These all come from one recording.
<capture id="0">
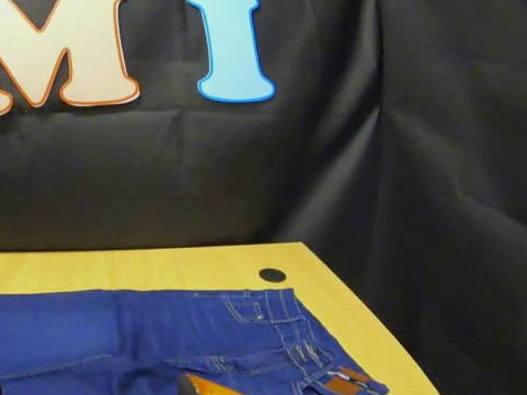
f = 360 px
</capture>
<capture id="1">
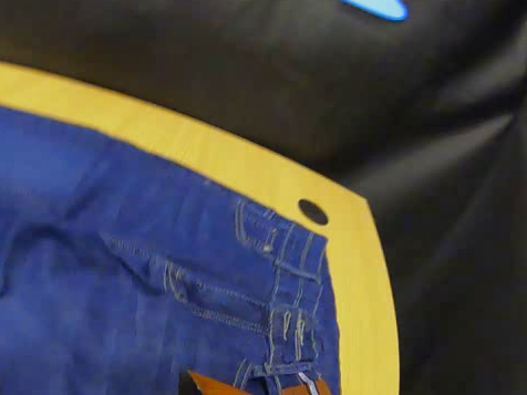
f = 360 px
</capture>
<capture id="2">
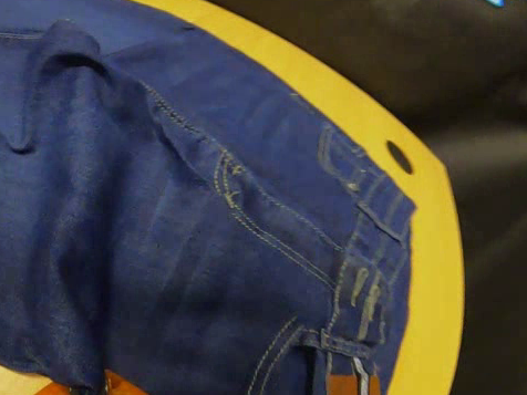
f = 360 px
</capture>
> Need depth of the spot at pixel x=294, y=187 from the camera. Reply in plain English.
0.263 metres or so.
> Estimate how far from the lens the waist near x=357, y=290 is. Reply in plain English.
Maybe 0.234 metres.
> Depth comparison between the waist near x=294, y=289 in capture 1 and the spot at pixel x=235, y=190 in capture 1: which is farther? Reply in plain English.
It would be the spot at pixel x=235, y=190 in capture 1.
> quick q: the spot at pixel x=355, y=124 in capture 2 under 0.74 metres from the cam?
yes
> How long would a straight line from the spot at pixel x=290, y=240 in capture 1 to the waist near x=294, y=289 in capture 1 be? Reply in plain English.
The distance is about 0.085 metres.
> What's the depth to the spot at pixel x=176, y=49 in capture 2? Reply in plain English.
Around 0.309 metres.
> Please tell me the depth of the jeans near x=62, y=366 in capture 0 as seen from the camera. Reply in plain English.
That's 0.334 metres.
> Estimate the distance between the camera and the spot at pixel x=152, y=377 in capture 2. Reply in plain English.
The spot at pixel x=152, y=377 in capture 2 sits about 0.137 metres away.
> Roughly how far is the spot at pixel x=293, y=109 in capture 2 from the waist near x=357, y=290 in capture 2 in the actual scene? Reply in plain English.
Close to 0.196 metres.
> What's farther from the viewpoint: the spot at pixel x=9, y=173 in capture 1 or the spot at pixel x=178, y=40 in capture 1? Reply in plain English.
The spot at pixel x=178, y=40 in capture 1 is the farther one.
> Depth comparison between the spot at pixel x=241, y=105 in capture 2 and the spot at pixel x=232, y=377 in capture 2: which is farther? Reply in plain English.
The farther one is the spot at pixel x=241, y=105 in capture 2.
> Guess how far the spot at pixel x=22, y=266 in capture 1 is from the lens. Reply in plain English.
About 0.219 metres from the camera.
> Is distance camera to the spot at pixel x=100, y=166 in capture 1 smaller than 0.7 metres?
yes
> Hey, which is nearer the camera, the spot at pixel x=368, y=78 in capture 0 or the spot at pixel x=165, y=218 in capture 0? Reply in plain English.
the spot at pixel x=165, y=218 in capture 0
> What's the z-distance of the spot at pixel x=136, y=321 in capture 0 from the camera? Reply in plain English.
The depth is 0.478 metres.
